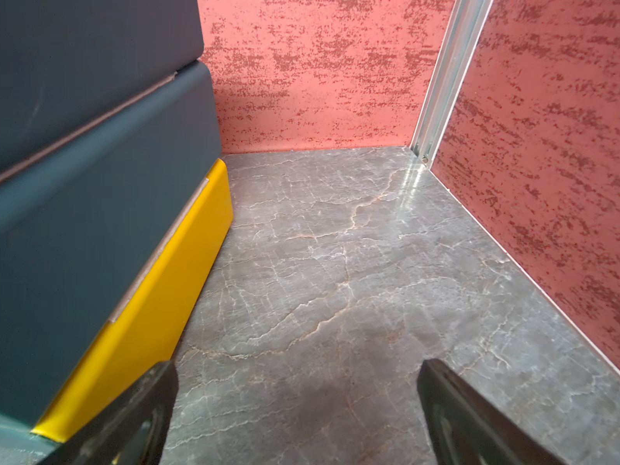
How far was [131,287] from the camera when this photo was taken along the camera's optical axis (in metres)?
0.136

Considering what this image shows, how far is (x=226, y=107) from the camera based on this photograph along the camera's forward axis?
15.53 inches

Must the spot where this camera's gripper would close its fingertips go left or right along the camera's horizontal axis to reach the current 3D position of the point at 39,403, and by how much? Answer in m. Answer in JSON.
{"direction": "left", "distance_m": 0.092}

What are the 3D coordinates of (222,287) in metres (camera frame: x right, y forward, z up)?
(-0.081, 0.235, -0.047)

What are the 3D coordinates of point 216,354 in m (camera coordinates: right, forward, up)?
(-0.072, 0.194, -0.086)

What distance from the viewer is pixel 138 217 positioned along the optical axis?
13.3 centimetres

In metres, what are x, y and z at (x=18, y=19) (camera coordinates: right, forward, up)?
(-0.089, 0.072, 0.060)

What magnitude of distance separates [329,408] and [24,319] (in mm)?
165

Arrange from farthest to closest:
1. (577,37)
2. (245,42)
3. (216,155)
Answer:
(245,42) → (577,37) → (216,155)

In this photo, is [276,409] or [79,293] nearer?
[79,293]

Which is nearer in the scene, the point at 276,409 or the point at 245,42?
the point at 276,409

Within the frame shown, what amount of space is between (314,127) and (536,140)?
290 mm

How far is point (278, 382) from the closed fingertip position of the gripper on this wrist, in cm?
10.3

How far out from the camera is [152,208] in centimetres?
14.4

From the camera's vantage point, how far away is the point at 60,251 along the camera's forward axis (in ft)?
0.300

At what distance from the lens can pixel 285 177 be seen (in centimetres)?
36.4

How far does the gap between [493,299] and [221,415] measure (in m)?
0.241

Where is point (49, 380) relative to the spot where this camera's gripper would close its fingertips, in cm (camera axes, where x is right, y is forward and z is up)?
(-9.2, -0.4, -0.3)

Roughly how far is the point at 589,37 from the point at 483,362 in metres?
0.294

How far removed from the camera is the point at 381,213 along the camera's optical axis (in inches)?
12.65

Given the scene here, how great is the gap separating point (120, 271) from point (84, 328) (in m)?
0.027

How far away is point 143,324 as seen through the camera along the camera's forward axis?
0.471 feet

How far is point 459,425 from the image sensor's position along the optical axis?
0.075 metres

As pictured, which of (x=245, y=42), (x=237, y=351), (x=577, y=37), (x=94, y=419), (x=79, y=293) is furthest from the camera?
(x=245, y=42)

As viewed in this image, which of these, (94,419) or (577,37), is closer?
(94,419)

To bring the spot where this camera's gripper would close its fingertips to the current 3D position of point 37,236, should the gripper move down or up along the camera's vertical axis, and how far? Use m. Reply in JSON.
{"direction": "up", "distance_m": 0.048}
